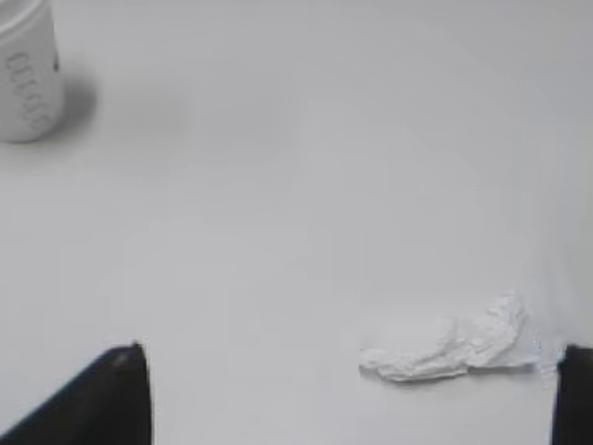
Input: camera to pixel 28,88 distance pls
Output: It's 51.0 centimetres away.
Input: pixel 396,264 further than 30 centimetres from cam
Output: Yes.
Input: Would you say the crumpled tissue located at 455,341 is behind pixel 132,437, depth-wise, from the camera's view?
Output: Yes.
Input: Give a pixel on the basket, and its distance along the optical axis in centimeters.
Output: I can't see the basket here.
